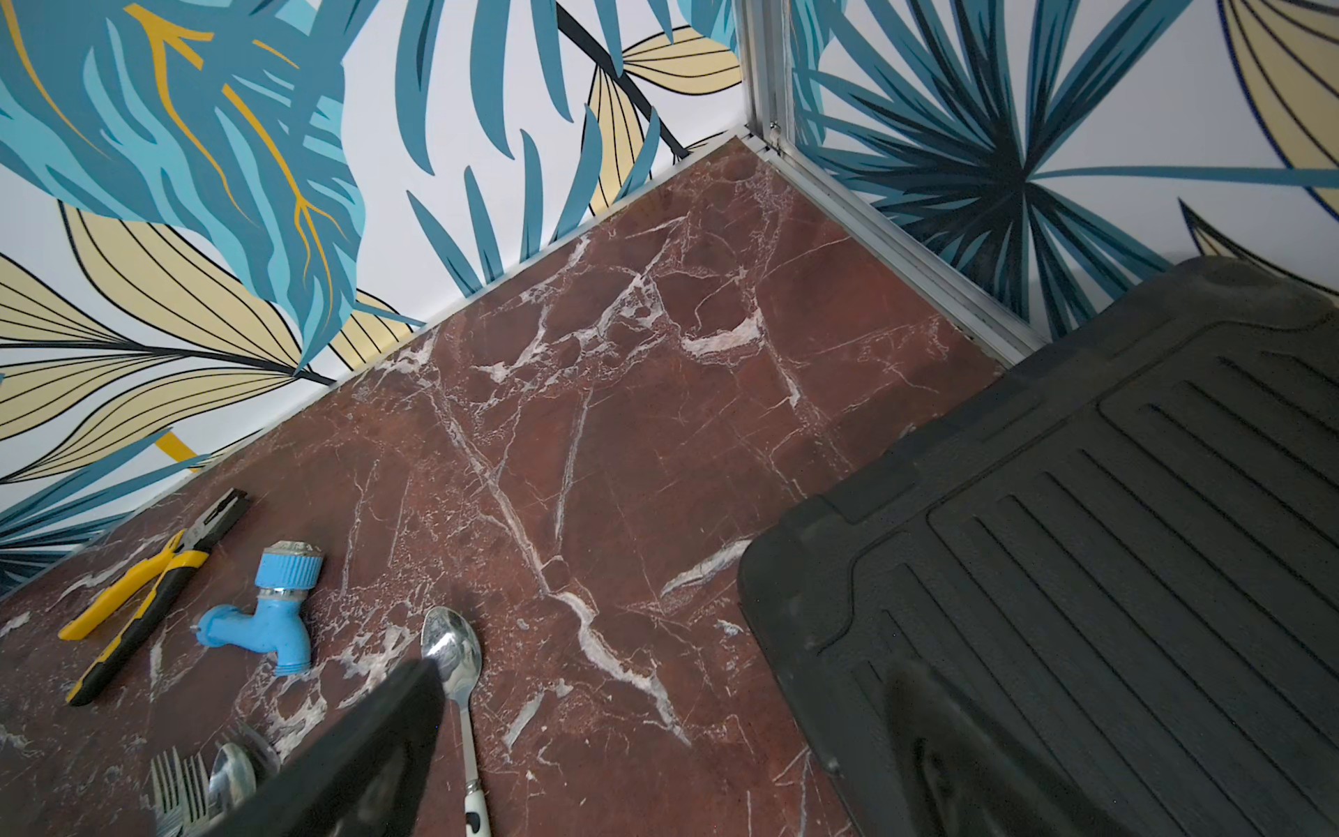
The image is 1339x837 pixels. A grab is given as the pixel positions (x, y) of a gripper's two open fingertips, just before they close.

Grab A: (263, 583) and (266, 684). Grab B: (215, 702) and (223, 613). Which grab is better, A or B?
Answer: A

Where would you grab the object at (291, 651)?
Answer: [[304, 529], [326, 612]]

